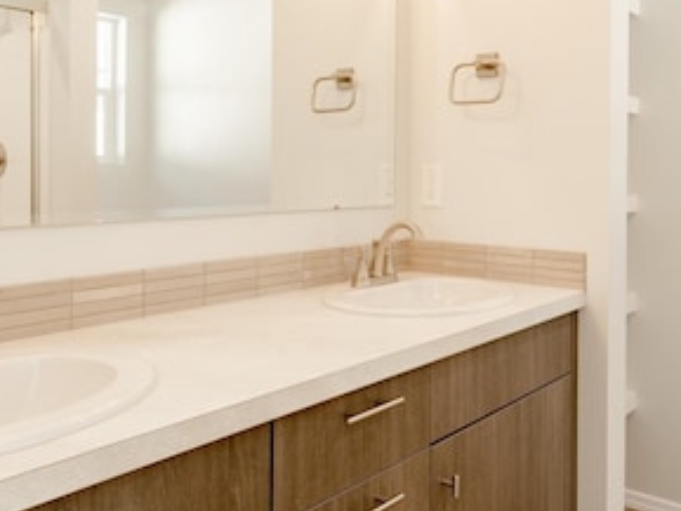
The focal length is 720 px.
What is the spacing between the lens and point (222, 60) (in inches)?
68.1

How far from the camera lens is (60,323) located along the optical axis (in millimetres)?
1464

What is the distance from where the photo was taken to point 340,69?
201 centimetres

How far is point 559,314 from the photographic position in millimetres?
1725

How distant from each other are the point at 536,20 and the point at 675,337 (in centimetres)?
128

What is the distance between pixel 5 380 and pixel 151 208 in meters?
0.50

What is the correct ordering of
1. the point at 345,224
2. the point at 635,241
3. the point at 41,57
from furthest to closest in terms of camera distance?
the point at 635,241 > the point at 345,224 > the point at 41,57

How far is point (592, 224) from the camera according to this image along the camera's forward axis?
1788 millimetres

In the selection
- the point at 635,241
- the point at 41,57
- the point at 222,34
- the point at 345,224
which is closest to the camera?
the point at 41,57

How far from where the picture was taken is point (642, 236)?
8.15ft

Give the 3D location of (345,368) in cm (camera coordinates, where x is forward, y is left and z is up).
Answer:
(119, -1, -18)

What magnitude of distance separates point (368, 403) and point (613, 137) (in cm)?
97

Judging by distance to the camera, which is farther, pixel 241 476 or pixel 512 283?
pixel 512 283

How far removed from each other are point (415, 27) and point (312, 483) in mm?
1458

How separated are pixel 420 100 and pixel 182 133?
800 millimetres

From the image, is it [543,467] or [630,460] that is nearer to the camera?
[543,467]

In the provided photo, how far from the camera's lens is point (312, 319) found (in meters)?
1.58

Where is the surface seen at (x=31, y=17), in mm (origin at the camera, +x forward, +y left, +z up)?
(1375, 572, 451)

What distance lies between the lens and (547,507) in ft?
5.74

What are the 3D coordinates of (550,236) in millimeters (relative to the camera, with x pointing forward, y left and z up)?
(1877, -564, 53)

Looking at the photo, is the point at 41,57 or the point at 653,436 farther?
the point at 653,436

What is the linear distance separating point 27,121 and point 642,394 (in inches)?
85.6

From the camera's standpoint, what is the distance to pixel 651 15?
2.37 meters
